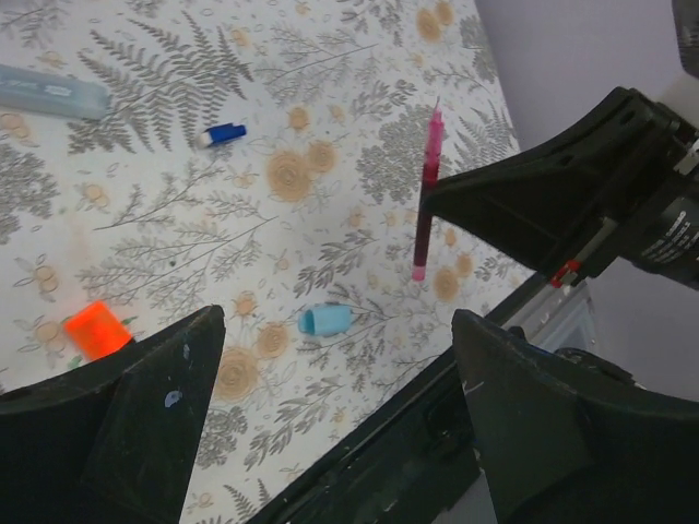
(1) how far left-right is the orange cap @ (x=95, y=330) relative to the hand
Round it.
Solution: About 15 cm to the left, I think.
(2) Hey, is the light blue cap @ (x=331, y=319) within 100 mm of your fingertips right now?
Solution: no
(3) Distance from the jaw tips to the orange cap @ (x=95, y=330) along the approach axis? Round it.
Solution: Roughly 6 cm ahead of the tips.
